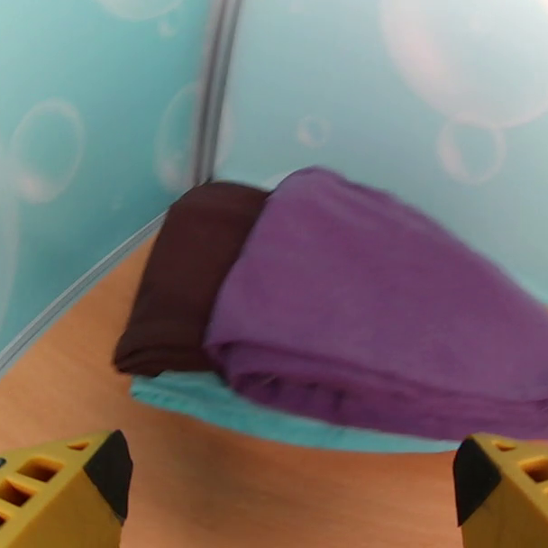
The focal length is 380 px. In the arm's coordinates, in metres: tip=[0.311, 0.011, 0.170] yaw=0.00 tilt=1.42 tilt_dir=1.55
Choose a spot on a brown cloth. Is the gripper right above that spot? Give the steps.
Brown cloth: at (191, 261)
Where the gripper would land: below the picture
Gap right in the picture ≈ -0.072 m
Gap up in the picture ≈ 0.203 m
Picture right, in the arm's axes = (cos(yaw), sin(yaw)) = (cos(0.00), sin(0.00)) = (1.000, 0.000)
Picture up, in the arm's axes = (-sin(yaw), cos(yaw)) = (0.000, 1.000)
Move = gap right × picture right + gap up × picture up = -0.072 × (1.000, 0.000) + 0.203 × (0.000, 1.000) = (-0.072, 0.203) m
New position = tip + move = (0.311, 0.011) + (-0.072, 0.203) = (0.239, 0.214) m
Distance to move = √((-0.072)² + 0.203²) = 0.215 m
Lined up (within 0.02 m)? 0.215 ≥ 0.02, so no
